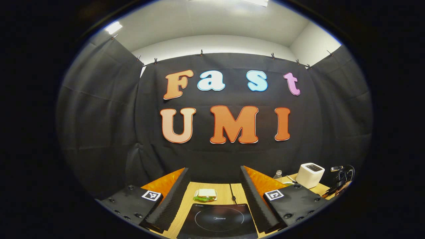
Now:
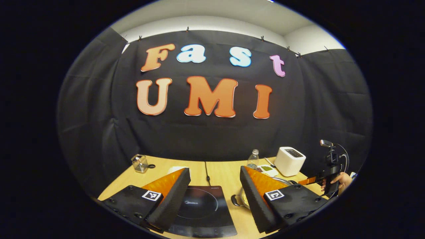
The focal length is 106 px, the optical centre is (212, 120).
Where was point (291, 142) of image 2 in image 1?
[311, 158]
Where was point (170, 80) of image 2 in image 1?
[194, 110]
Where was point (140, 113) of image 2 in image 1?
[165, 140]
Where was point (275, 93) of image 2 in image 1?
[293, 113]
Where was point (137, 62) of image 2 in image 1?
[158, 88]
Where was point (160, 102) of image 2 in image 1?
[186, 131]
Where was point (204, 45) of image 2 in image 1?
[221, 70]
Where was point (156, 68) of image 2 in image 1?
[179, 97]
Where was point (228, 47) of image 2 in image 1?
[244, 71]
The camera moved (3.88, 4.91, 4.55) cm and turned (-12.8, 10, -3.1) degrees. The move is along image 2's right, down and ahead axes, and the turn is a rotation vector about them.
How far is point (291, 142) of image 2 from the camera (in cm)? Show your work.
In image 1: (311, 158)
Lens distortion: too large to triangulate
Estimated depth ~ 70.7 cm
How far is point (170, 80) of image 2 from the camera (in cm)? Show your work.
In image 1: (194, 110)
Lens distortion: too large to triangulate
Estimated depth ~ 64.6 cm
